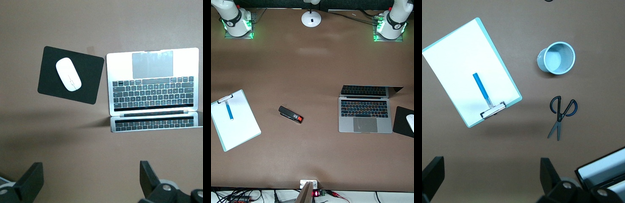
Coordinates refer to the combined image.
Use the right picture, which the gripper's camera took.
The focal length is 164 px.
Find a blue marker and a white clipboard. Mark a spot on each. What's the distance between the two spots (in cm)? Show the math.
Blue marker: at (482, 89), depth: about 55.5 cm
White clipboard: at (461, 59), depth: about 55.1 cm
Difference across the image: about 12.3 cm
Depth difference = 55.5 - 55.1 = 0.4 cm
Straight-line distance = sqrt(difference across the image^2 + depth difference^2) = sqrt(12.3^2 + 0.4^2) = 12.3 cm
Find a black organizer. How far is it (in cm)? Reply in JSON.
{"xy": [613, 169], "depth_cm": 59.3}
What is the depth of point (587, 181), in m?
0.596
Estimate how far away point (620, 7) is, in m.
0.528
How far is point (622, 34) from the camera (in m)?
0.541
